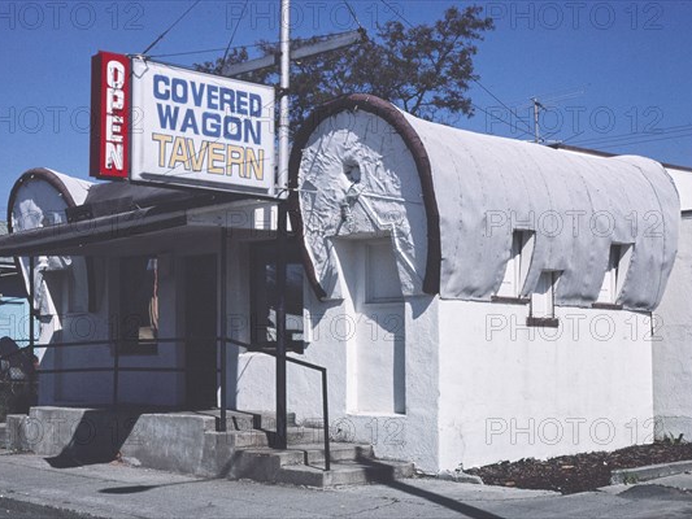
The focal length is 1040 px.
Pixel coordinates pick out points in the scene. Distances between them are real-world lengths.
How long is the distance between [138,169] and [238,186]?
1.29 metres

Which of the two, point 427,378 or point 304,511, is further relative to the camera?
point 427,378

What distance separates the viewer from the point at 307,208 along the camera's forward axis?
14.2 meters

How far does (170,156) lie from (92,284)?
6507 mm

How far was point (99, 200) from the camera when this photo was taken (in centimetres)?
1672

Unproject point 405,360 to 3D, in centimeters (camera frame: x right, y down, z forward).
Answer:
(74, 125, 1292)

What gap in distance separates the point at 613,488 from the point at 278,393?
4.13 metres

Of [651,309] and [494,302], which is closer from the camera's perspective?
[494,302]

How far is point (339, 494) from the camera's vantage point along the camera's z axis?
11.4 m

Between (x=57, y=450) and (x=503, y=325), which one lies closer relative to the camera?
(x=503, y=325)

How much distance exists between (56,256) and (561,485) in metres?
9.69

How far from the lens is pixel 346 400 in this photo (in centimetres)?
1357

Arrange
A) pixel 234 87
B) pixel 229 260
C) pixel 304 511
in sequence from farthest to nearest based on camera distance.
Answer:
pixel 229 260
pixel 234 87
pixel 304 511

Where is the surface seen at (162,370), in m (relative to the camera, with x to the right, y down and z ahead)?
(-2.62, 1.59, 14.91)

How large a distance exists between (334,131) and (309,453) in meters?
4.29

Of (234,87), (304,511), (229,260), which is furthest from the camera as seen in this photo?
(229,260)

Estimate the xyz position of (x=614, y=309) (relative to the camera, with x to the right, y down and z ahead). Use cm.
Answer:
(403, 75, 1556)

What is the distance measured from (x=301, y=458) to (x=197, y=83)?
4646 millimetres

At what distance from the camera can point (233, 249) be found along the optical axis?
15.3 meters

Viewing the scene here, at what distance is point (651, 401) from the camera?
16046 mm

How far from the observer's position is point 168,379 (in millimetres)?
16285

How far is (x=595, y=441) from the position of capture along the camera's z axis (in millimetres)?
14983

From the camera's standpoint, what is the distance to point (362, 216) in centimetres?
1351
